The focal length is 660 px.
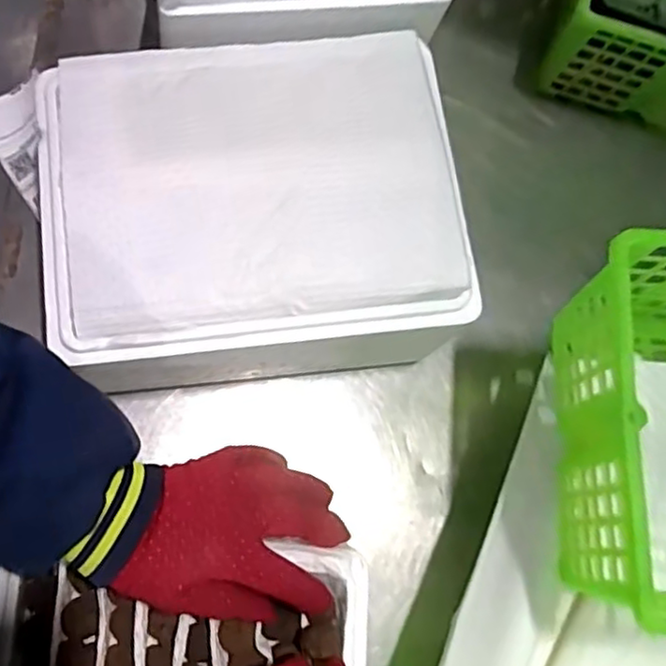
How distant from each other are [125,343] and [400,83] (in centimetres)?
27.2

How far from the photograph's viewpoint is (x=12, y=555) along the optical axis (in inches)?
12.86

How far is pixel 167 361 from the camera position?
0.449 meters

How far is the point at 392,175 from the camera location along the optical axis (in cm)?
48.2

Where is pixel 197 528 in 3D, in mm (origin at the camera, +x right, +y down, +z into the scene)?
(-77, 109, 357)

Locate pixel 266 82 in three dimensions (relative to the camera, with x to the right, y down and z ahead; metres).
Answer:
(-0.053, -0.183, 0.500)

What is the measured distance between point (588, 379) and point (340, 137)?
0.227 m

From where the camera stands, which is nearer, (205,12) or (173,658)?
(173,658)

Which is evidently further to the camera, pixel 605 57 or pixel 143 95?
pixel 605 57

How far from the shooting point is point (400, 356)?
55.9cm

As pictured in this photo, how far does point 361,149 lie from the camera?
48.7 centimetres

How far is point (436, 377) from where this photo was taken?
585mm

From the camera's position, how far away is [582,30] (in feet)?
1.984

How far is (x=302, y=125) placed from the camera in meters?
0.488

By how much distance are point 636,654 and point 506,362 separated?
233mm

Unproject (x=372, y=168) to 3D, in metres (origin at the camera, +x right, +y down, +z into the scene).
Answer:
(0.022, -0.113, 0.482)

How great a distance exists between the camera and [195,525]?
0.357 meters

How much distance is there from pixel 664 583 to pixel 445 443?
0.176 metres

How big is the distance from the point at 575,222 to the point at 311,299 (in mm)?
306

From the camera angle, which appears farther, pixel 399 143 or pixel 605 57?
pixel 605 57

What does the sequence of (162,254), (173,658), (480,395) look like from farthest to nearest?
1. (480,395)
2. (162,254)
3. (173,658)

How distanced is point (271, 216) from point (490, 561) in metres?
0.278

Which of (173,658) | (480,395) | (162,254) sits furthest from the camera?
(480,395)
